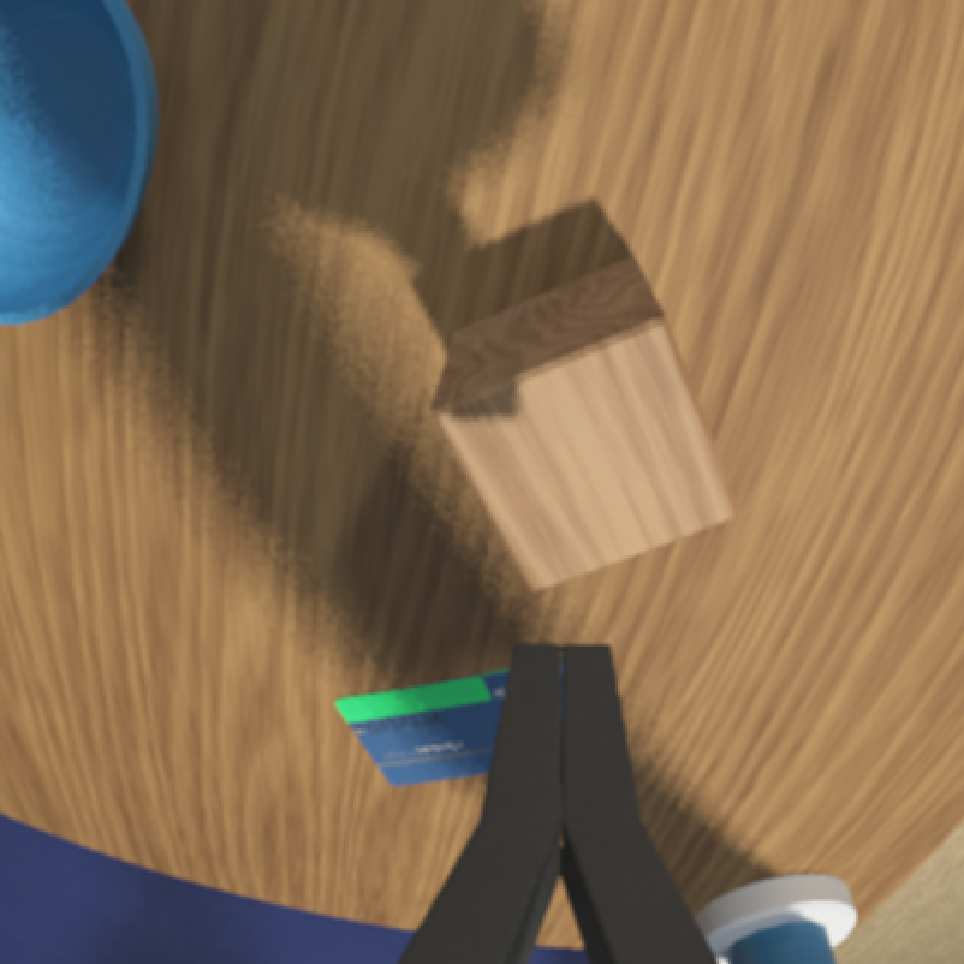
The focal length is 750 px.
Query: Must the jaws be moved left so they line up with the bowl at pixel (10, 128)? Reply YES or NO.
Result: YES
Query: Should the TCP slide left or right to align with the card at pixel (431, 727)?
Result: Left
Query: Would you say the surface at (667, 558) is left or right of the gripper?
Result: Right
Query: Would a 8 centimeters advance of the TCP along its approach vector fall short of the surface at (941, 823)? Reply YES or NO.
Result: YES
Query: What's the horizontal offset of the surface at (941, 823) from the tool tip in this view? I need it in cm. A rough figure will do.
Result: Right by 19 centimeters
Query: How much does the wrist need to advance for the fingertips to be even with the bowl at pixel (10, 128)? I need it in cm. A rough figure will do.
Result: About 9 centimeters
